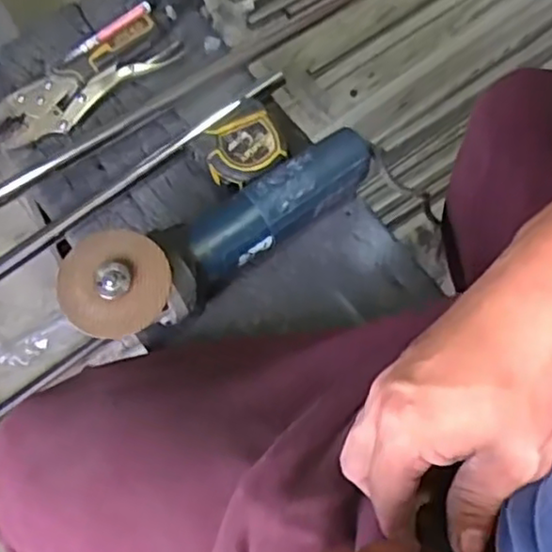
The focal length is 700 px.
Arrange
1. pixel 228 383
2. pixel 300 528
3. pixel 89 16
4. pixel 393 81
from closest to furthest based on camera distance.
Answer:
pixel 300 528, pixel 228 383, pixel 89 16, pixel 393 81

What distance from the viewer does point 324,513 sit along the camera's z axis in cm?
39.0

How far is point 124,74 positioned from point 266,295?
0.874ft

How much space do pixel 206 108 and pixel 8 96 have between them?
0.635 feet

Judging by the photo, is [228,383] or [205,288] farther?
[205,288]

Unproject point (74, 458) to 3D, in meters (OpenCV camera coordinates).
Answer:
(-0.147, 0.133, 0.509)

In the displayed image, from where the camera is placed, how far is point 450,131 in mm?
1131

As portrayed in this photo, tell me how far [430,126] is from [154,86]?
548 millimetres

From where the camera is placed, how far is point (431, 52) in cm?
118.4

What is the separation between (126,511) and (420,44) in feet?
3.17

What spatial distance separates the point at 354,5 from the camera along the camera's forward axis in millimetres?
1200

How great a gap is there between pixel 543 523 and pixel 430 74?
1009mm

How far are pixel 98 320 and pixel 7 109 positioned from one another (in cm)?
27.3

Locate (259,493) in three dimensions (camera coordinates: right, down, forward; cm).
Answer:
(-1.0, 12.5, 39.7)

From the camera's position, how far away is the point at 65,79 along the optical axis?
706 mm

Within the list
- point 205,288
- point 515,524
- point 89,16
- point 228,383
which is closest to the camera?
point 515,524

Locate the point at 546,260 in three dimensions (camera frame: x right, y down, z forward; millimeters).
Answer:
(115, -7, 294)

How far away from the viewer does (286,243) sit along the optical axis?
0.68 metres

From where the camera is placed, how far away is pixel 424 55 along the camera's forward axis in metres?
1.18

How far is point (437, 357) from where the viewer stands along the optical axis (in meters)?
0.30

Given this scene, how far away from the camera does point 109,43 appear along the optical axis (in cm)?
71.1

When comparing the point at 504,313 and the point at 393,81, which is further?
the point at 393,81
